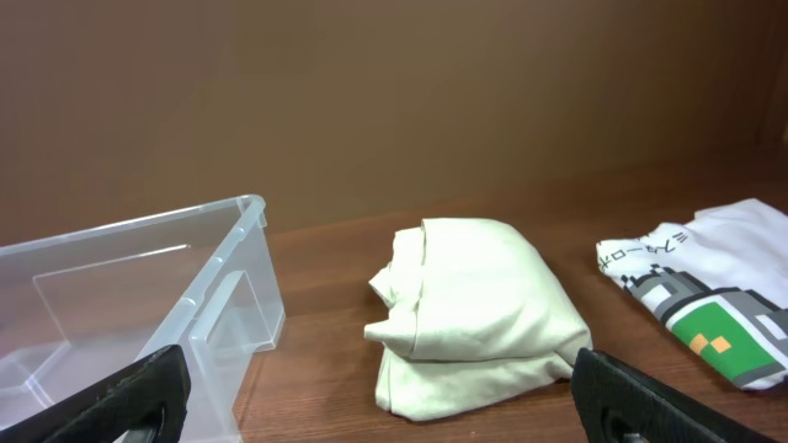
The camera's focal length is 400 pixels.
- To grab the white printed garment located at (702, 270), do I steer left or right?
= right
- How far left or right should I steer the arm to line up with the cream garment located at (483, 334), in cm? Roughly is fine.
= right 6
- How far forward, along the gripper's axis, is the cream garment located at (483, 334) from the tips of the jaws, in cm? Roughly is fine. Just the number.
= 14
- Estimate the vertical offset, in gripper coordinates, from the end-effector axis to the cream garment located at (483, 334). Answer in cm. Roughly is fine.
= down 11
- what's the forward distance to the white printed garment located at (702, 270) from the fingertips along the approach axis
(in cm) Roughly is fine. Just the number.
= 21
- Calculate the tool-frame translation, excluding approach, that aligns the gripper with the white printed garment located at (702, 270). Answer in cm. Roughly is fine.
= right 26; down 10
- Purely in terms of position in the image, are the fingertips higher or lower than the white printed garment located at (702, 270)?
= lower
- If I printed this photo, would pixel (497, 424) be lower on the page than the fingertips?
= yes
